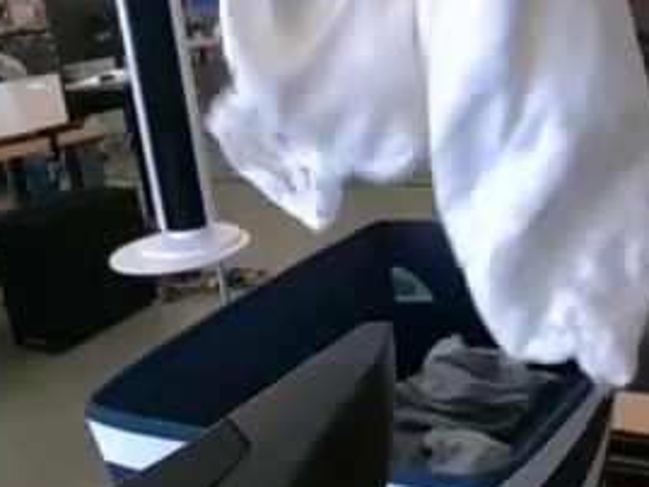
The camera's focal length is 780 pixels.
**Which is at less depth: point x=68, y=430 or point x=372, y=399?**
point x=372, y=399

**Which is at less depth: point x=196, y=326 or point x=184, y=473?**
point x=184, y=473

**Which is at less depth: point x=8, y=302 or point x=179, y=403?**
point x=179, y=403

